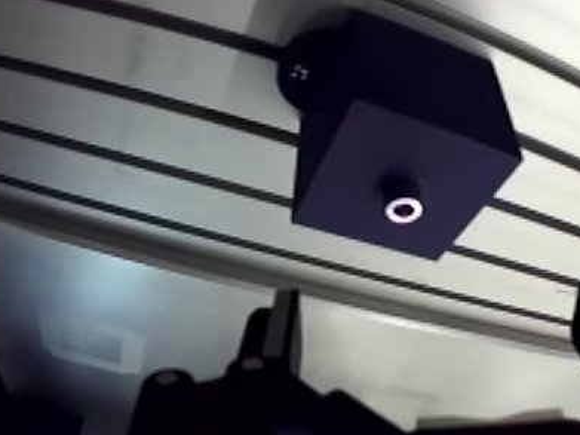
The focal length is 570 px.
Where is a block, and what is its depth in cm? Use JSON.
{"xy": [398, 134], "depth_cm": 21.3}
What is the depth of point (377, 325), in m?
0.438
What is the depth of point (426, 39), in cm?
25.0
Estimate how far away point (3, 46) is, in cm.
25.3
